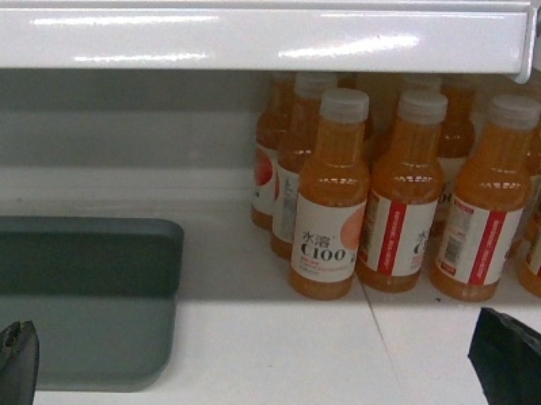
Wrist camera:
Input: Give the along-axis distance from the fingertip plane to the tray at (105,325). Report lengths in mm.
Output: Roughly 293 millimeters.
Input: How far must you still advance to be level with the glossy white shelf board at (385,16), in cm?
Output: About 20.2 centimeters.
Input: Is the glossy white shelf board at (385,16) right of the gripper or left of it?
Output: Pretty sure it's right.
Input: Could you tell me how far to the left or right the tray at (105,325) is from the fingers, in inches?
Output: Best guess: 4.0 inches to the left.
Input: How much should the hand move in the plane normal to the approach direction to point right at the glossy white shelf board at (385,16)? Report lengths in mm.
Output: It's 77 millimeters to the right and 20 millimeters up in the gripper's frame.
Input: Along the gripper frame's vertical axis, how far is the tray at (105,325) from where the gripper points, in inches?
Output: The up/down offset of the tray at (105,325) from the tool axis, in the end effector's frame, is 10.3 inches down.
